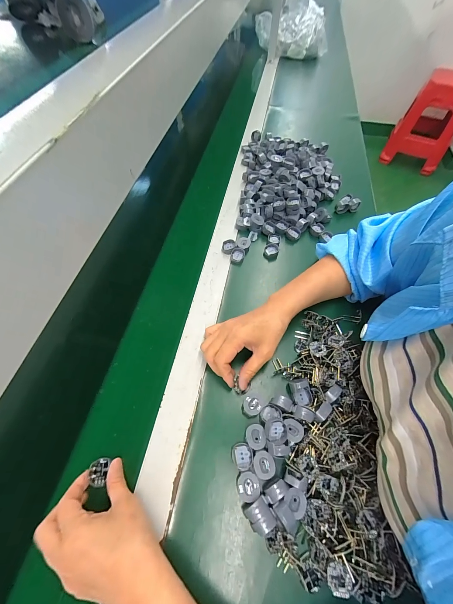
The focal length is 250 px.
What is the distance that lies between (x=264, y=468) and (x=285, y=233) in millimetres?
410

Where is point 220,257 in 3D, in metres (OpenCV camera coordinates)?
(-0.012, -0.087, 0.480)

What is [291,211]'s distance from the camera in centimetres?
50.5

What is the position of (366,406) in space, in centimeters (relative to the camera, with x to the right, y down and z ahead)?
(18.9, 14.1, 33.2)

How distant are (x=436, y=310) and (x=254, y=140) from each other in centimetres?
66.4

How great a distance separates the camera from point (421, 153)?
172.8cm

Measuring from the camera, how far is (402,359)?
0.871 feet

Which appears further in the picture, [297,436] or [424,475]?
[297,436]

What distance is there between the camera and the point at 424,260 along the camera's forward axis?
0.823 feet

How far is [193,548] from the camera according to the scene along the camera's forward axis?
0.873 ft

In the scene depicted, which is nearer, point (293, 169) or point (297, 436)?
point (297, 436)

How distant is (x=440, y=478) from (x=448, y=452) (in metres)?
0.023

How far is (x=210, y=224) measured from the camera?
583 mm

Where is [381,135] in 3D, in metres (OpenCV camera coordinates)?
(1.333, -1.430, 2.124)

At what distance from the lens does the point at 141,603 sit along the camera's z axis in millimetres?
208

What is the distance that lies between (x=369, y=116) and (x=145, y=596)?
9.225 feet

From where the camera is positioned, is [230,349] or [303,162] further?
[303,162]

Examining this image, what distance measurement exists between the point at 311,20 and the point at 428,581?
155.6cm

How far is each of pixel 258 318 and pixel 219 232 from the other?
249mm

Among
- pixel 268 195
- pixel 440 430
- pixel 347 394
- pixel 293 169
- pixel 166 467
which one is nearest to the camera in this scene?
pixel 440 430

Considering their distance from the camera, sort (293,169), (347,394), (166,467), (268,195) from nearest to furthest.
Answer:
(166,467)
(347,394)
(268,195)
(293,169)

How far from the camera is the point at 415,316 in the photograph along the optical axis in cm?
21.7

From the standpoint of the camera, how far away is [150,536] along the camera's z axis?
0.239 meters
